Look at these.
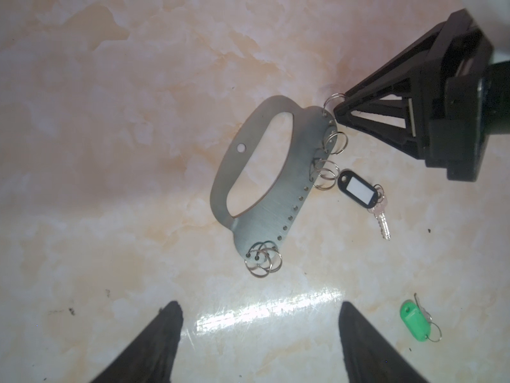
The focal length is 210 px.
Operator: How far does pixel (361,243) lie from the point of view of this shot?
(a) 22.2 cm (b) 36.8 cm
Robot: a
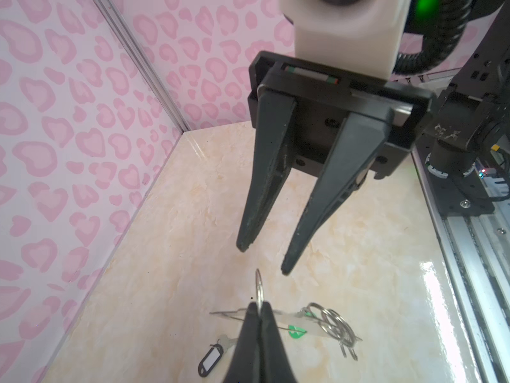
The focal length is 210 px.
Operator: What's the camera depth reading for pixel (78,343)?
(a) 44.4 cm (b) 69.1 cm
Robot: a
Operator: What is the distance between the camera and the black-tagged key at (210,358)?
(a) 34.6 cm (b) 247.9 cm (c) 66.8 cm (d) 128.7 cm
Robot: a
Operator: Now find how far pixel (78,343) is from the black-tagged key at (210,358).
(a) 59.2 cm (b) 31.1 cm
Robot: b
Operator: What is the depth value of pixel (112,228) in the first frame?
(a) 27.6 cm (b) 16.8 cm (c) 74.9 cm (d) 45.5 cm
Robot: b
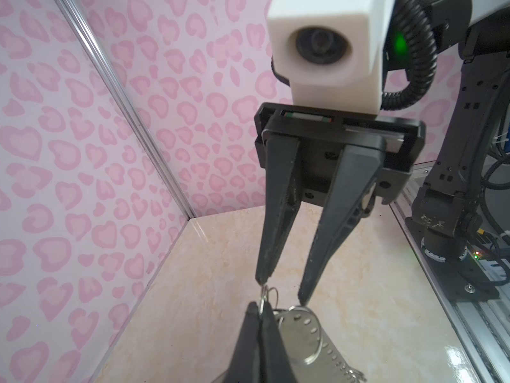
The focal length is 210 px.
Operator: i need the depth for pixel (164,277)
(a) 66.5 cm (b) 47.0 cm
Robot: a
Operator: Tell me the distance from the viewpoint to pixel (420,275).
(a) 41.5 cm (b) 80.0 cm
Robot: a
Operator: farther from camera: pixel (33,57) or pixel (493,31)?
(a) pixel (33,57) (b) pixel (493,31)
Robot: a
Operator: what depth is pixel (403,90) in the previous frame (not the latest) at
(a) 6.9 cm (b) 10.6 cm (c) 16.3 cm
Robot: b
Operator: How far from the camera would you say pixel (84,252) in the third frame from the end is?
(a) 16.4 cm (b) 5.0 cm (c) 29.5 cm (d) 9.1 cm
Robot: a
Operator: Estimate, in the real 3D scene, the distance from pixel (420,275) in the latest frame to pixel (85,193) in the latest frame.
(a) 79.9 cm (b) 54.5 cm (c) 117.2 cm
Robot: a
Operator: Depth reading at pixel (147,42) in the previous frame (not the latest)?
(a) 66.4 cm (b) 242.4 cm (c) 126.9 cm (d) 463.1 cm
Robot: a
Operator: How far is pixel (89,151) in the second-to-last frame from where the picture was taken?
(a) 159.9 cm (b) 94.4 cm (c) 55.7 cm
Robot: c
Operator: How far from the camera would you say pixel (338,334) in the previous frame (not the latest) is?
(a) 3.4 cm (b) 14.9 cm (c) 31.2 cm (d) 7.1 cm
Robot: c
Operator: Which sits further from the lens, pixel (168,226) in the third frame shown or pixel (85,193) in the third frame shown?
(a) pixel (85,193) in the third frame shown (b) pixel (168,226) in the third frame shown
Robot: b
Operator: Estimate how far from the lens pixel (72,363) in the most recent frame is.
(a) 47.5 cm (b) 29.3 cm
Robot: a
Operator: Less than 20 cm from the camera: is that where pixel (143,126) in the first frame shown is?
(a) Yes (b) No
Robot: a
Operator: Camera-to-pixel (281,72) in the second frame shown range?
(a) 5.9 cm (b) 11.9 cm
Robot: b
